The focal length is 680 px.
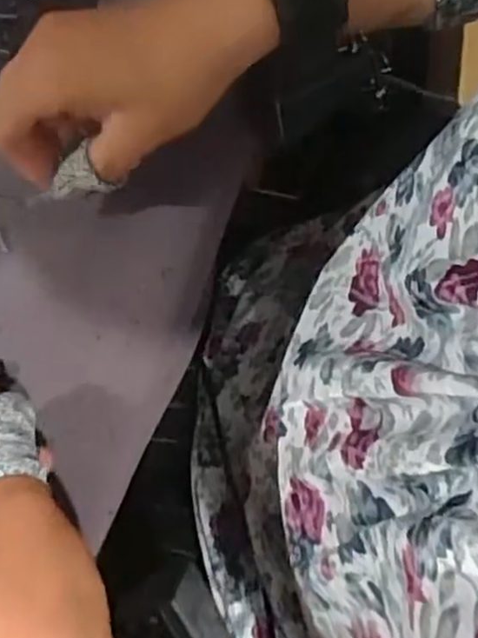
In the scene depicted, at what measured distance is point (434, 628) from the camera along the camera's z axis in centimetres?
20.6

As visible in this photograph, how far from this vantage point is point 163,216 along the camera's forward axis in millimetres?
347

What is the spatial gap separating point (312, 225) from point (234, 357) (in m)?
0.103

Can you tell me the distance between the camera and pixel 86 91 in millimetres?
271

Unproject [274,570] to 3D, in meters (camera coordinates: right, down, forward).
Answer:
(0.017, 0.118, 0.364)

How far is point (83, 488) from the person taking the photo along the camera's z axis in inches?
13.27

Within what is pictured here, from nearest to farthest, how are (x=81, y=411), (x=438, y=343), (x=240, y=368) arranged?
(x=438, y=343), (x=81, y=411), (x=240, y=368)

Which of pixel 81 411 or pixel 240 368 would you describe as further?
pixel 240 368

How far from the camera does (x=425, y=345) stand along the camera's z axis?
0.261m

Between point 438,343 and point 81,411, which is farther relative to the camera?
point 81,411

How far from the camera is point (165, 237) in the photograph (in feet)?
1.131

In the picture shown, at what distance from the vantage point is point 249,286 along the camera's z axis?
17.68 inches

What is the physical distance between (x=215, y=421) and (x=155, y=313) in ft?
0.365

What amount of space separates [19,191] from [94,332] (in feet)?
0.284

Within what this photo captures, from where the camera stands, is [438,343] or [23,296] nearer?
[438,343]

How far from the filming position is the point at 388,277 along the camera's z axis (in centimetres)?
28.2

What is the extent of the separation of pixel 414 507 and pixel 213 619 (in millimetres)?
99

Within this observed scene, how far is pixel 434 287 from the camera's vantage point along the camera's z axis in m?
0.236

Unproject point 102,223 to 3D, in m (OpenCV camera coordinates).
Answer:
(-0.071, -0.050, 0.346)

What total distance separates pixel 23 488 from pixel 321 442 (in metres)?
0.117

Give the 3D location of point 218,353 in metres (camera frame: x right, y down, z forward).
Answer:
(-0.013, 0.019, 0.439)

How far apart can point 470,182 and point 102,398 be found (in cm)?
19.9

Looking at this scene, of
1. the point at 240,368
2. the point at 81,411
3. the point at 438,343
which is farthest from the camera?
the point at 240,368
